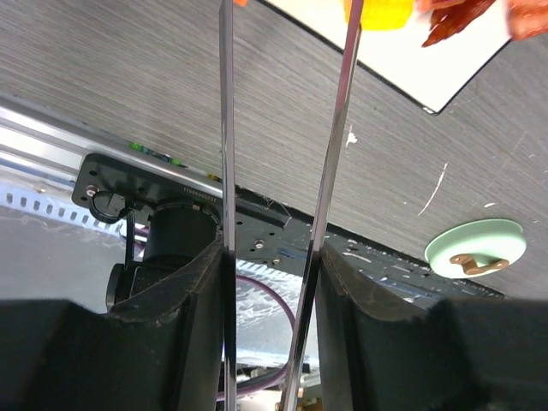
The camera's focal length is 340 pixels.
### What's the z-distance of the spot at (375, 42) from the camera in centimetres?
18.7

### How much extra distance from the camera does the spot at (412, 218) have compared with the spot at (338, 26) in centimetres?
18.5

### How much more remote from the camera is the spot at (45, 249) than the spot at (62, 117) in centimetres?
13.9

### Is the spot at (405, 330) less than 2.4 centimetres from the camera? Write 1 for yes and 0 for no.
0

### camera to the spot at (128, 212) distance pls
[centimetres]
32.4

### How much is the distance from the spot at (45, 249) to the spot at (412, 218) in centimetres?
41.8

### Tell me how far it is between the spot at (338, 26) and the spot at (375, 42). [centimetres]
2.4

